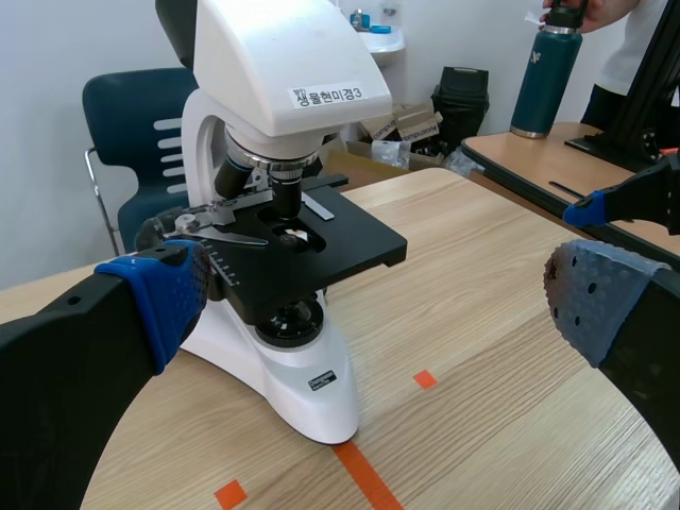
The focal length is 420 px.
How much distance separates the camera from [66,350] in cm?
6.8

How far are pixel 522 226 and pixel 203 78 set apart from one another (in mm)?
591

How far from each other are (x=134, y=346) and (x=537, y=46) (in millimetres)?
1115

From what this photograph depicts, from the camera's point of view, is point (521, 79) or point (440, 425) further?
point (521, 79)

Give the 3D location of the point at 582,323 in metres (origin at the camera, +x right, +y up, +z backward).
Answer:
(0.056, -0.014, -0.097)

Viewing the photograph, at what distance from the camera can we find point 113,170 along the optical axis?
1191 millimetres

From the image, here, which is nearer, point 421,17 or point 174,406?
point 174,406

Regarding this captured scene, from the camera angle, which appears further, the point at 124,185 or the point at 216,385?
the point at 124,185

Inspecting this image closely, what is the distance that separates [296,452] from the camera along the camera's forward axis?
0.370 m

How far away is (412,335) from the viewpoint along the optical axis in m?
0.492

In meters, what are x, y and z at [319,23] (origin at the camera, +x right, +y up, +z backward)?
(-0.015, 0.144, -0.249)

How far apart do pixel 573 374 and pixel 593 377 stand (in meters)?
0.022

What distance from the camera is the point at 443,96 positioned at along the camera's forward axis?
2163 millimetres

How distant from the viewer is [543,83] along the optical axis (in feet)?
3.180

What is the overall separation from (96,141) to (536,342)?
3.725ft

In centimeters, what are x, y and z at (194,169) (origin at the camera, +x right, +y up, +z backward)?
(-12.7, 8.0, -35.7)

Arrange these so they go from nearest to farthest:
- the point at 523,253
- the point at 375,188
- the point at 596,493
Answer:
1. the point at 596,493
2. the point at 523,253
3. the point at 375,188

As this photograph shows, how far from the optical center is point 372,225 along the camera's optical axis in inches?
13.47

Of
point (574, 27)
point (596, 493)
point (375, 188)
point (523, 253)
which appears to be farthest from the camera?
point (574, 27)

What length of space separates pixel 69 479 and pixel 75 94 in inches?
51.02

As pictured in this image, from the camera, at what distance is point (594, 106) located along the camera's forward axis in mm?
1140

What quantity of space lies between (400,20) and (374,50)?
11.74 inches

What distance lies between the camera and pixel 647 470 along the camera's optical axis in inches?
14.63
